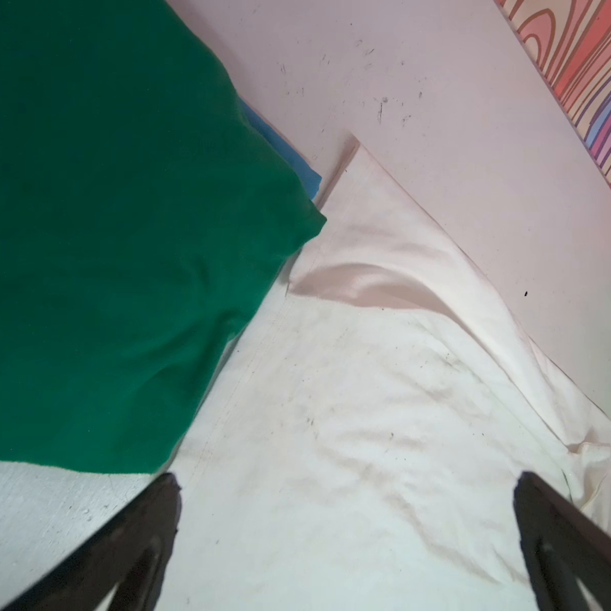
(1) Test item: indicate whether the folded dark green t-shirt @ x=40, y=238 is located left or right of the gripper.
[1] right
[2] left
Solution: [2]
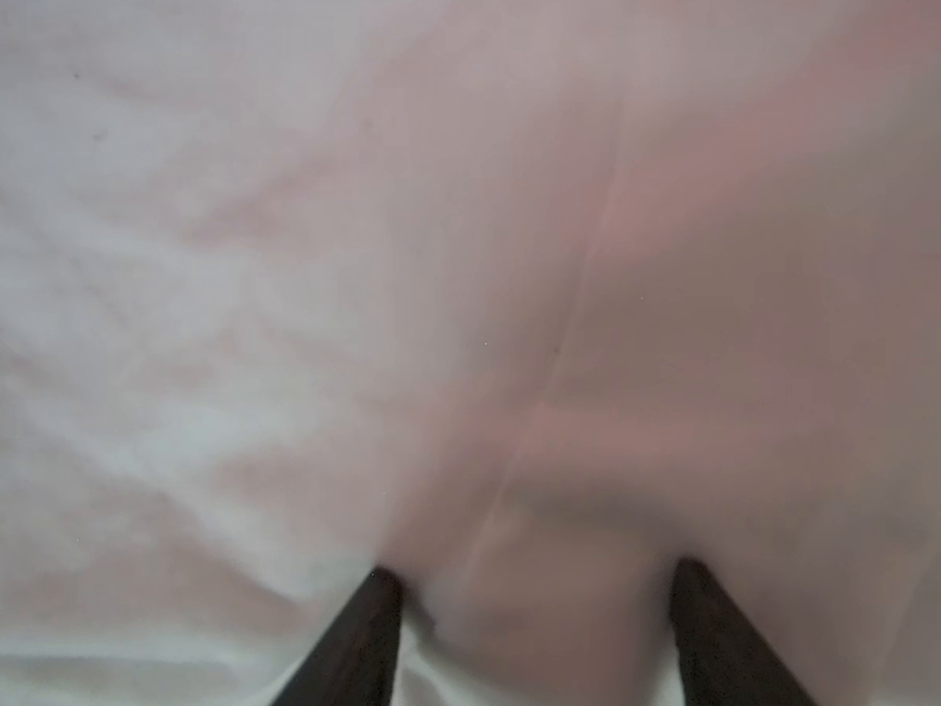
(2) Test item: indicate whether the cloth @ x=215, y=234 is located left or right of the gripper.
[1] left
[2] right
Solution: [1]
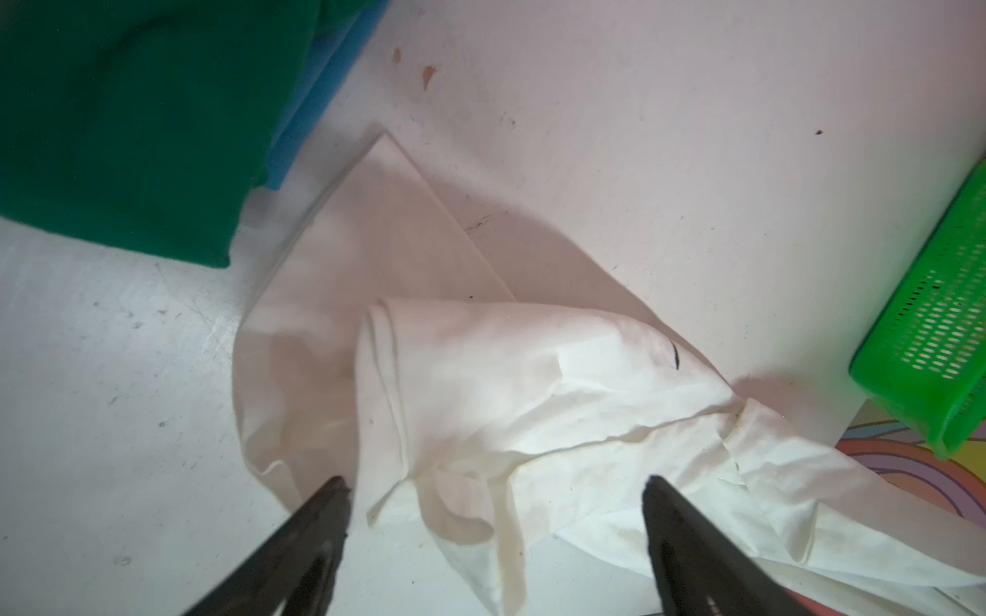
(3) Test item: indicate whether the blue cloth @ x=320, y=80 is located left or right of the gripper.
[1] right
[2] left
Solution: [2]
